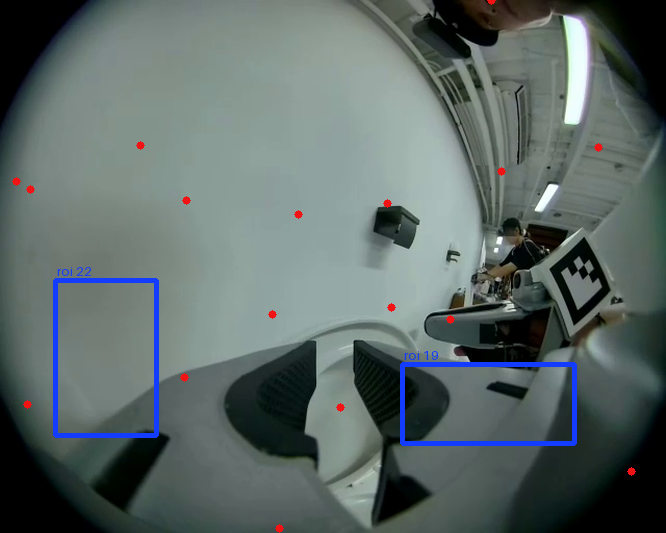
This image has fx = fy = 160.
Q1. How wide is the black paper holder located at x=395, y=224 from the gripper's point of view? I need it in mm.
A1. 117

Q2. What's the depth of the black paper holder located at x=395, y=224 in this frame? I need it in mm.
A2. 522

